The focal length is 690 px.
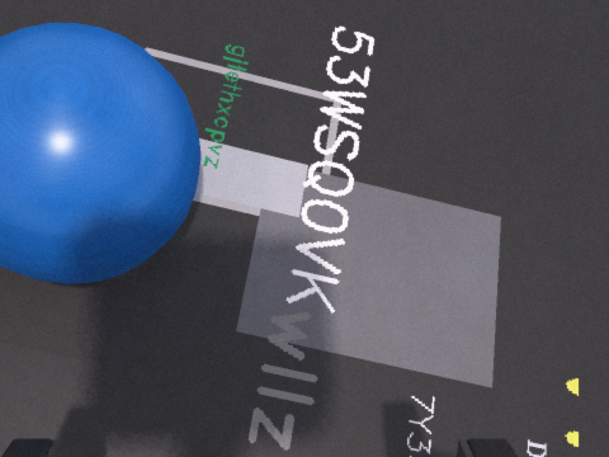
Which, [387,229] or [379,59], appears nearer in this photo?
[387,229]

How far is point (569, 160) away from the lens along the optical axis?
0.25 m

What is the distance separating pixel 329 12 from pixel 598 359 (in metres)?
0.15

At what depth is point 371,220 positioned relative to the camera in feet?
0.75

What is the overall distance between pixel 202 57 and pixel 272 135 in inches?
1.46

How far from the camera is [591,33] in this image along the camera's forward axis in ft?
0.91

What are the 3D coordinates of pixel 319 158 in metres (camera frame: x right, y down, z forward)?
(0.005, -0.024, 0.231)

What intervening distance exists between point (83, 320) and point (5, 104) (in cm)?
7.3

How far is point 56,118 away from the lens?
0.14m

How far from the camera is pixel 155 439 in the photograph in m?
0.19

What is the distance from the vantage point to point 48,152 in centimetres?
14.4

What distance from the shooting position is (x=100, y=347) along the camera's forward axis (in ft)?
0.63

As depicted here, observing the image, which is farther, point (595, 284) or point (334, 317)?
point (595, 284)

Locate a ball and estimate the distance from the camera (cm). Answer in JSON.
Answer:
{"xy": [65, 152], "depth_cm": 14.5}

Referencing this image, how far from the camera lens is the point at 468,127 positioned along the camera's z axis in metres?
0.25

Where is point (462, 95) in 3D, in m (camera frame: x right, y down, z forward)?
(0.057, -0.048, 0.254)

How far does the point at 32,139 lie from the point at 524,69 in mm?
190
